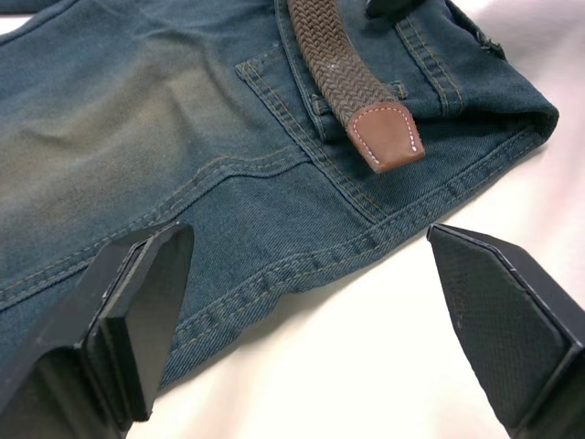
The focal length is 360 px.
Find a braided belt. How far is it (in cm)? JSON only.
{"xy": [378, 123], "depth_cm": 18.1}
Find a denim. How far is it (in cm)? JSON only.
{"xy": [151, 112], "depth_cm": 23.4}
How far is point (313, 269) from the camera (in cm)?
16.8
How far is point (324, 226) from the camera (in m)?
0.184
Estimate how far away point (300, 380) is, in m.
0.165
